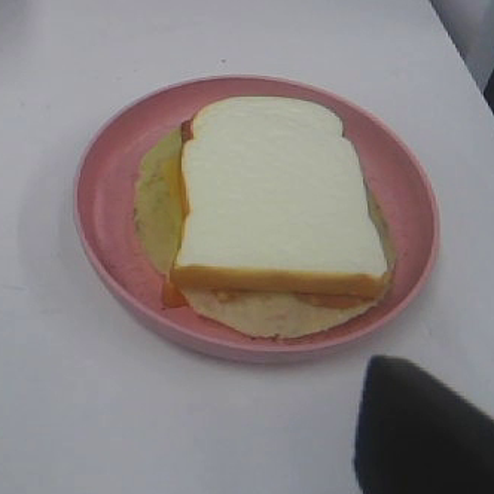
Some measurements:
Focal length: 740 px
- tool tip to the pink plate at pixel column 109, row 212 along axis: 31.9cm.
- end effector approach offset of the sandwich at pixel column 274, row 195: 27.7cm.
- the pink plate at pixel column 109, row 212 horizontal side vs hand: Left.
